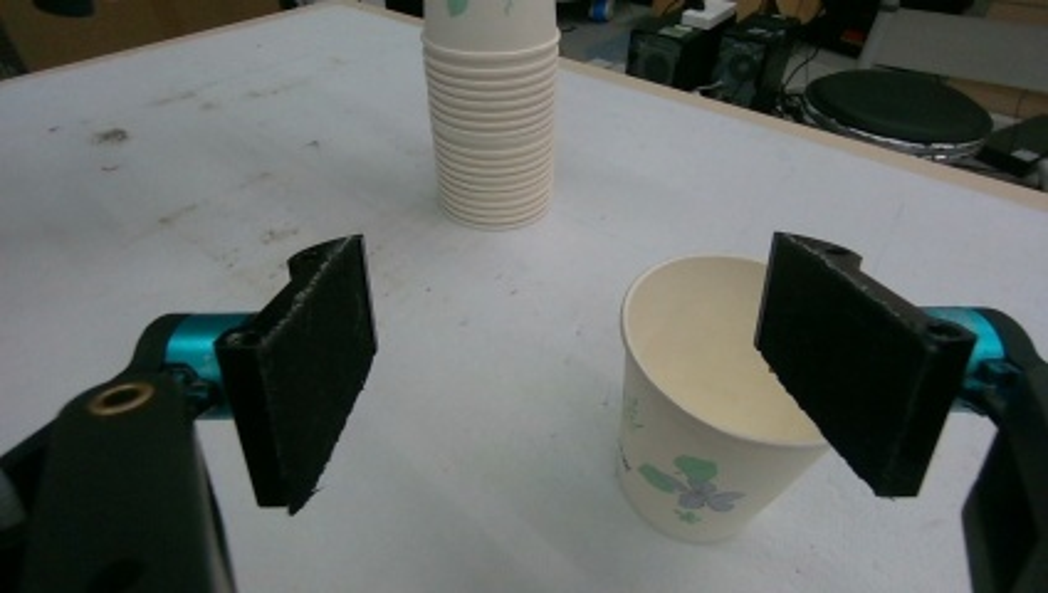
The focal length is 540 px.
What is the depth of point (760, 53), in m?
1.54
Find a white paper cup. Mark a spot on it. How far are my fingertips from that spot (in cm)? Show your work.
Where the fingertips would meet: pixel (566, 327), depth ≈ 11.2 cm
White paper cup: pixel (722, 441), depth ≈ 13.4 cm
Ahead = object depth − fingertip depth = 13.4 − 11.2 = 2.2 cm
Right of the fingertips ≈ 4.1 cm
Down from the fingertips ≈ 3.0 cm
Total distance = √(ahead² + right² + down²) = √(2.2² + 4.1² + 3.0²) = 5.5 cm
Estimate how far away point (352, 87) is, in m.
0.48
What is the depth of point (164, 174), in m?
0.37
